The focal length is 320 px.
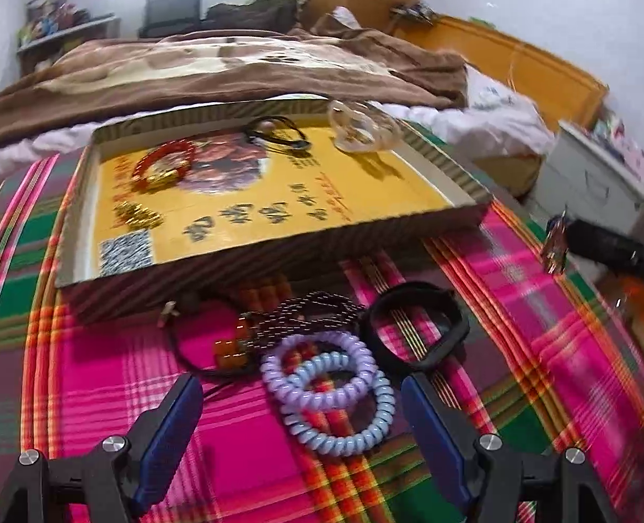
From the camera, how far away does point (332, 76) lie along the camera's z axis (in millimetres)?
840

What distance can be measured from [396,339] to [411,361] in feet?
0.05

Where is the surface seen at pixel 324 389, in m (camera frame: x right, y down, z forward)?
(0.002, 0.062, 0.148)

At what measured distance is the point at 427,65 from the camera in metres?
1.17

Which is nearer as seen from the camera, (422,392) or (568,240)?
(422,392)

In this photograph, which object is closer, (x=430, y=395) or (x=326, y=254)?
(x=430, y=395)

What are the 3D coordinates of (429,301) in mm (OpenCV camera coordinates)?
(67, 24, 193)

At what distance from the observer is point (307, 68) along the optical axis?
85.4 cm

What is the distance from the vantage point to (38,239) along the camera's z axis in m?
0.18

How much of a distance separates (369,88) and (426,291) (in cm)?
82.1

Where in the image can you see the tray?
(360, 217)

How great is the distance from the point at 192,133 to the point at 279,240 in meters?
0.23

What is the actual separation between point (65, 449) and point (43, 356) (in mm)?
58

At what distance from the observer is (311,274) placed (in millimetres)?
200

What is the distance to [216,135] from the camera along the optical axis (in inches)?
12.45

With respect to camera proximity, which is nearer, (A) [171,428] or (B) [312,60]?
(A) [171,428]

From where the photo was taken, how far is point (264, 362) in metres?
0.14

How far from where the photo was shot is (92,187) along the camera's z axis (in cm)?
22.2
